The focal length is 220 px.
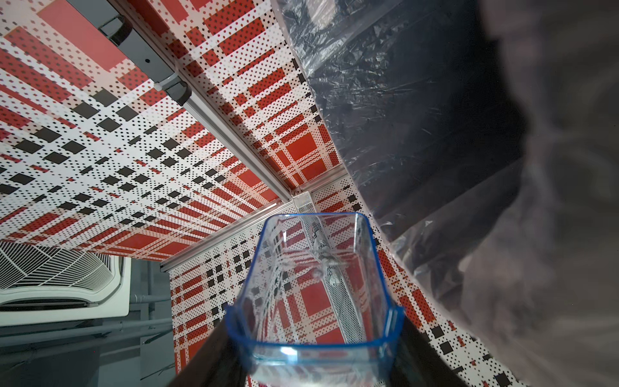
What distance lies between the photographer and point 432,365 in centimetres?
6.0

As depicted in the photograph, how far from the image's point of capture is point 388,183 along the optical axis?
207 millimetres

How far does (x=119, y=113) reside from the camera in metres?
0.331

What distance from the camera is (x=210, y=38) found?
0.310 meters

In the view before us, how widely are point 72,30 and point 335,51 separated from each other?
11.95 inches

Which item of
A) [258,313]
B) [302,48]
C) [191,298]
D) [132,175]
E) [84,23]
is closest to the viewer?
[258,313]

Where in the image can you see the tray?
(315, 294)

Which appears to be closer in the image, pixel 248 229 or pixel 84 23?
pixel 84 23

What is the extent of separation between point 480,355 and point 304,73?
0.625 meters

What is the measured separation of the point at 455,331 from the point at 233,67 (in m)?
0.676

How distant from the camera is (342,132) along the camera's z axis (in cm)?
23.1

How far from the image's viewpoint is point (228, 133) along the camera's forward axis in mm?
404

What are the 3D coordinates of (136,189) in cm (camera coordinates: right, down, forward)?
(-37.2, -0.3, 45.7)

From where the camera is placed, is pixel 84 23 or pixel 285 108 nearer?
pixel 84 23

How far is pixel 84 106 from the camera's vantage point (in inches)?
12.10

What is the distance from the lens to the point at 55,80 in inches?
10.76

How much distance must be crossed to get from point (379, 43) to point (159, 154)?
1.381 feet

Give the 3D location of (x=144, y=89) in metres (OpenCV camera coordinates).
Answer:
(-0.249, -0.139, 0.320)
